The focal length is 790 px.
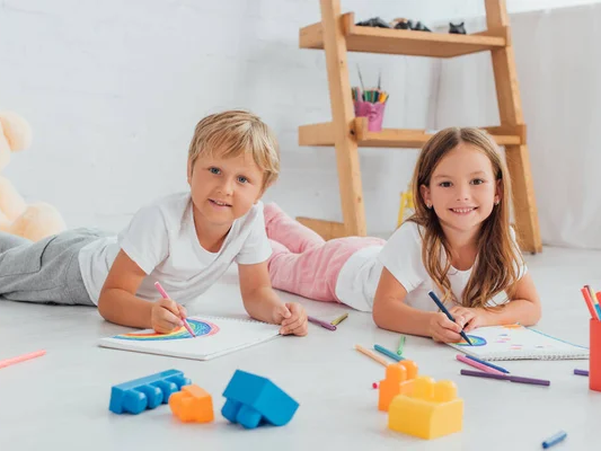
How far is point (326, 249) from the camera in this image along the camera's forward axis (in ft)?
5.29

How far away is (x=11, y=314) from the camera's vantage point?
4.42ft

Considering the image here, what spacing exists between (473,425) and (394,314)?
0.46 m

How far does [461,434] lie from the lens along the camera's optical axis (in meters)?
0.76

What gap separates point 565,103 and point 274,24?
106 cm

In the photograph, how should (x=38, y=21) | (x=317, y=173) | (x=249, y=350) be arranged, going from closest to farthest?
1. (x=249, y=350)
2. (x=38, y=21)
3. (x=317, y=173)

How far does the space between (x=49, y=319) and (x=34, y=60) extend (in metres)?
1.11

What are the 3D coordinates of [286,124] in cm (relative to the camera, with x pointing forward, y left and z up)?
(276, 5, 35)

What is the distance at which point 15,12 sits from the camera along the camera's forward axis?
2.13 metres

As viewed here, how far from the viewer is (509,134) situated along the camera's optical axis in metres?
2.71

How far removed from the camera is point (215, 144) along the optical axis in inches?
46.5

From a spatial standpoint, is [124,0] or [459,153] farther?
[124,0]

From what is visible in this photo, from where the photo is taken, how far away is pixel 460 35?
2.61 metres

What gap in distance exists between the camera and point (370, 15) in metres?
2.95

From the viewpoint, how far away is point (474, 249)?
1.32 meters

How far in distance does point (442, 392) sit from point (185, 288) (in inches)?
26.4

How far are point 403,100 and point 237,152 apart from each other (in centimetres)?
202

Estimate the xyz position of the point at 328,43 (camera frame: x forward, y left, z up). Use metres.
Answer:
(2.45, -0.09, 0.56)

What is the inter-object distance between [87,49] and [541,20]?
1.59 meters

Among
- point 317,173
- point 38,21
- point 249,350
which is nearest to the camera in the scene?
point 249,350

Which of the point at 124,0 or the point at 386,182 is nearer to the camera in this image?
the point at 124,0

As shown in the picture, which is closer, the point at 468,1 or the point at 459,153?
the point at 459,153

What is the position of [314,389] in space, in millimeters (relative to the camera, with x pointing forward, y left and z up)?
(907, -15, -188)
